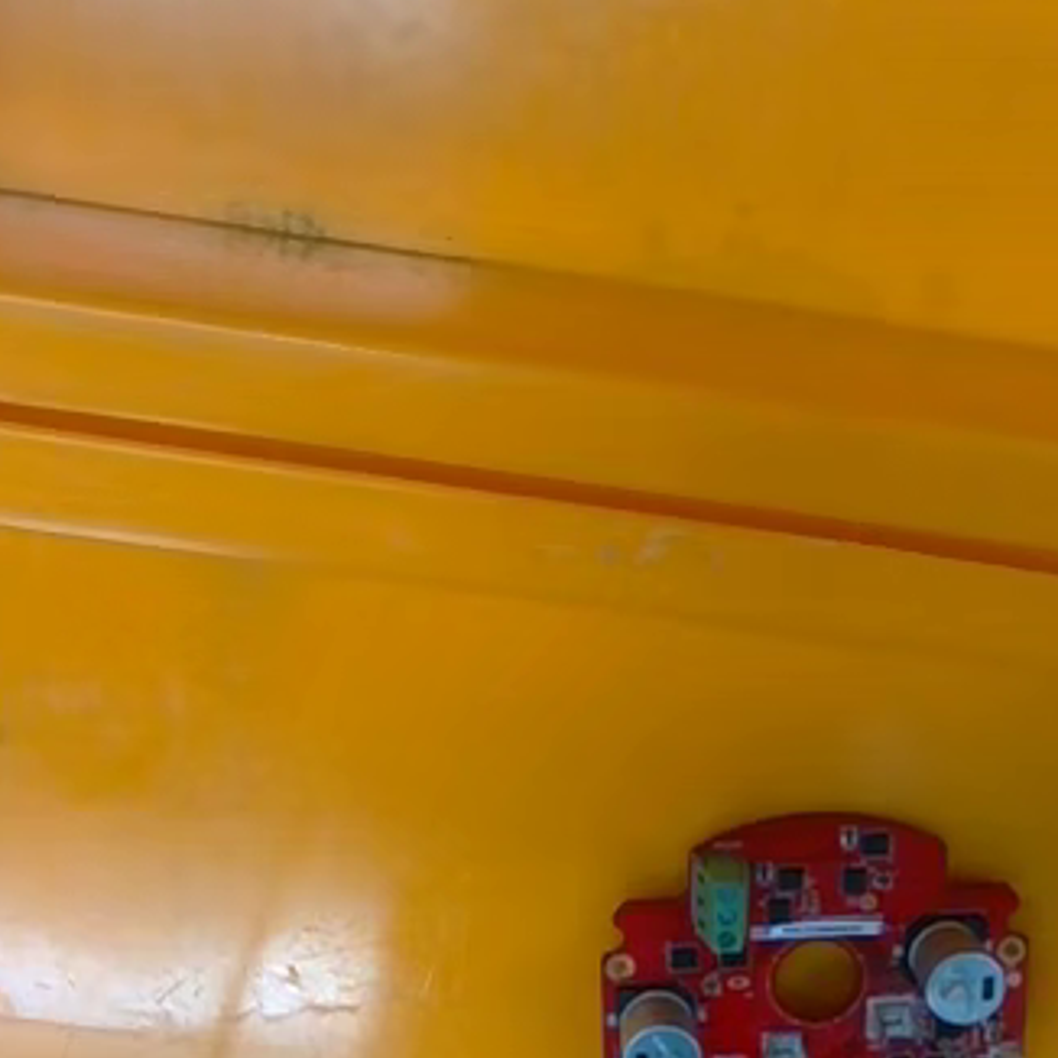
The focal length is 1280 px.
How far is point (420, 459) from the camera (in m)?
0.176
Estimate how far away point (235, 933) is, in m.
0.273
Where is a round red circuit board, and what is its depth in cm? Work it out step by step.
Location: (796, 997)
Edges: (605, 1009), (1023, 1009)
Size in the image = 1023 − 605 = 418 px
Real size ≈ 9.1 cm
Depth = focal length × real size / size in the image = 1280 × 9.1 / 418 = 27.9 cm
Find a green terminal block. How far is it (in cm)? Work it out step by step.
Location: (722, 897)
Edges: (720, 855), (720, 959)
Size in the image = 959 − 855 = 104 px
Real size ≈ 2.2 cm
Depth = focal length × real size / size in the image = 1280 × 2.2 / 104 = 27.1 cm
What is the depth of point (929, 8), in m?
0.213
